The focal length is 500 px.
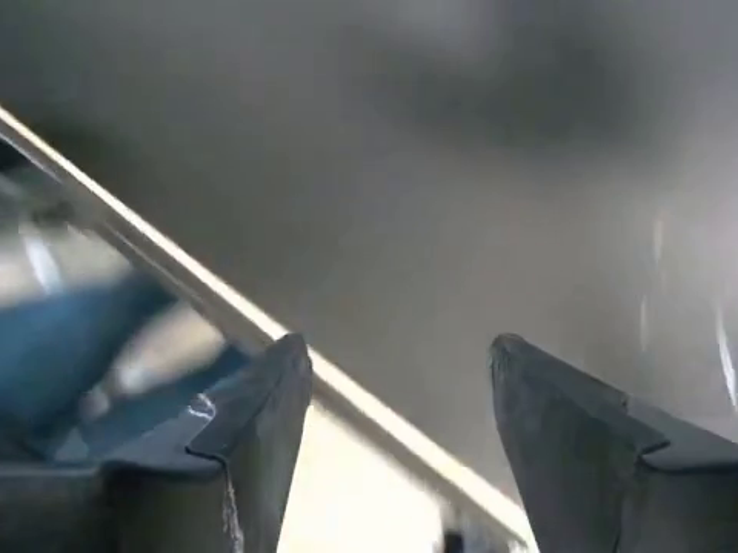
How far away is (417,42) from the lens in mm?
172

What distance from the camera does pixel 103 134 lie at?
227 millimetres

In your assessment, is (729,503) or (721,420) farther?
(721,420)

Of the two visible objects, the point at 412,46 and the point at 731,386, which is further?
the point at 731,386

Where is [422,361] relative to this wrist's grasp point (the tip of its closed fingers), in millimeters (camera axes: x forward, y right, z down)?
(123, 15, 21)

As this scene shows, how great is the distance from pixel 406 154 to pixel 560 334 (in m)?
0.096

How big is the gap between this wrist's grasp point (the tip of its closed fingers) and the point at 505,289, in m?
0.106

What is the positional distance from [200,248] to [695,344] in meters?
0.215

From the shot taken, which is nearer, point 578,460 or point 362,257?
point 578,460

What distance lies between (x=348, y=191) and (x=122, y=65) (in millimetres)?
110

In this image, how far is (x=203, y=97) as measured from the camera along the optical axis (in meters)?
0.204

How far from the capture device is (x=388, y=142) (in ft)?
0.624

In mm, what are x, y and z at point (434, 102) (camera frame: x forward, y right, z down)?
(179, 23, -62)

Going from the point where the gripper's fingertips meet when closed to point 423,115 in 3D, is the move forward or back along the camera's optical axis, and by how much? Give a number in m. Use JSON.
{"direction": "forward", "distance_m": 0.073}

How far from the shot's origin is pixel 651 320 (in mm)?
193

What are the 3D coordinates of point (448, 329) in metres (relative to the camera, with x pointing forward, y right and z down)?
(0.220, 0.034, 0.023)

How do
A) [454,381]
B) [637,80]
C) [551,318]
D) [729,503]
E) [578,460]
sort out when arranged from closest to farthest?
[729,503]
[578,460]
[637,80]
[551,318]
[454,381]

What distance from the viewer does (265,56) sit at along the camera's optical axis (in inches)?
7.44

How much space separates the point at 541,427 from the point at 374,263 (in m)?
0.139

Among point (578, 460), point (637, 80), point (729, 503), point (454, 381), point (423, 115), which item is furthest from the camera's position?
point (454, 381)

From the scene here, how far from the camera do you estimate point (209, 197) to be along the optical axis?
0.739 feet

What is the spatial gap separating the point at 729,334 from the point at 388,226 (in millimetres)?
134

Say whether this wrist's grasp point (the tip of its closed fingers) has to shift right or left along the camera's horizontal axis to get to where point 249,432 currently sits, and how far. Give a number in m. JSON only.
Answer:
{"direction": "left", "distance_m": 0.025}

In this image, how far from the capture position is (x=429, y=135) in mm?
185

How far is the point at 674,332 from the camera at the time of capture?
0.193 metres

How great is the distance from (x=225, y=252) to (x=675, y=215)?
18.5cm

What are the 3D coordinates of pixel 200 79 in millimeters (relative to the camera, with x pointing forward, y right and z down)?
(201, -68, -80)
